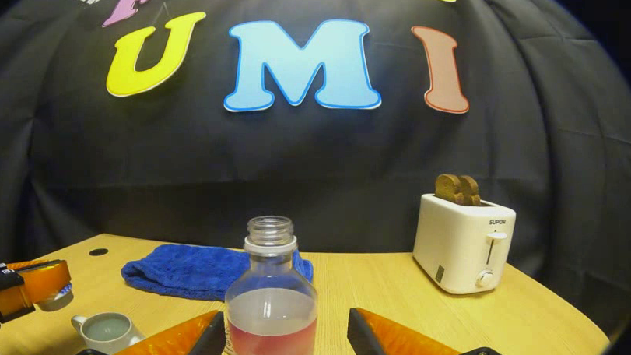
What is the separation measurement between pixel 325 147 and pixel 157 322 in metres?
0.497

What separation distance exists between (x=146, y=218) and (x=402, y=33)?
2.989ft

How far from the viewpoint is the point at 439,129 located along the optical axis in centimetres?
54.4

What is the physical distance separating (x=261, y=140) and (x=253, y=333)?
491mm

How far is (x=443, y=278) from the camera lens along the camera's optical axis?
34.7 centimetres

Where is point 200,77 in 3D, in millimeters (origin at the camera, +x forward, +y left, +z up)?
(539, 280, 302)

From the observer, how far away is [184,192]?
1.848ft

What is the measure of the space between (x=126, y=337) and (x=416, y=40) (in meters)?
0.837

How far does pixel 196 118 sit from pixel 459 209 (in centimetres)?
59.9

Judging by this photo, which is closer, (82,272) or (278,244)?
(278,244)

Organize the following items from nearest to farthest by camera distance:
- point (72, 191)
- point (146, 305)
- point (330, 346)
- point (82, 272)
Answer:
point (330, 346) < point (146, 305) < point (82, 272) < point (72, 191)

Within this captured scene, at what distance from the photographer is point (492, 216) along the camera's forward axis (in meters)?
0.304

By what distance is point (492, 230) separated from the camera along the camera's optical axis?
0.302m

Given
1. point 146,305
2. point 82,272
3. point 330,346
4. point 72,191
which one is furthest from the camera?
point 72,191

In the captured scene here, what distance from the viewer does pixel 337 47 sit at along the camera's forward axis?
53.4cm

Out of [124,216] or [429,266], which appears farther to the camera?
[124,216]

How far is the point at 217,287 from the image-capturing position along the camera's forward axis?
0.321 metres

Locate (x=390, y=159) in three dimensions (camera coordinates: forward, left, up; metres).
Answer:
(0.551, -0.171, 0.048)

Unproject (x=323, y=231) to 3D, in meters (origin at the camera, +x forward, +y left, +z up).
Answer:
(0.565, -0.020, -0.142)

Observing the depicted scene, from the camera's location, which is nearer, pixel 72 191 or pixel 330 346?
pixel 330 346

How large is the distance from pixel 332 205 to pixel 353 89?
309 millimetres

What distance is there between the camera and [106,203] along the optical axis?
22.20 inches

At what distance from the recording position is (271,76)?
0.539 metres
